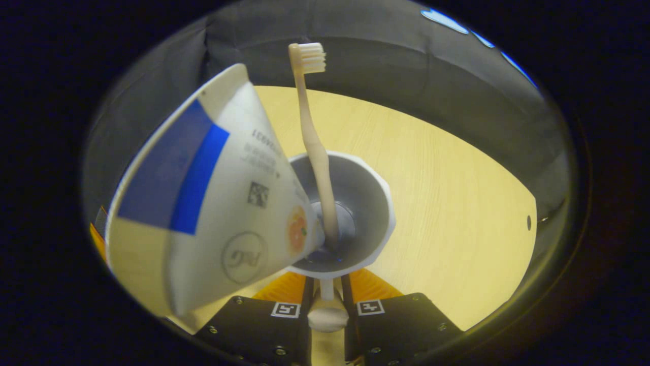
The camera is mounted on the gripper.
Where along the depth axis is the beige toothbrush at pixel 311,137, counting from the camera, in m? Digits only. Answer: 0.102
Looking at this photo, is the spot at 394,70 farther from the camera than the white cup at pixel 373,203? True or false? Answer: True.
the spot at 369,117 or the spot at 340,207 nearer to camera Answer: spot at 340,207
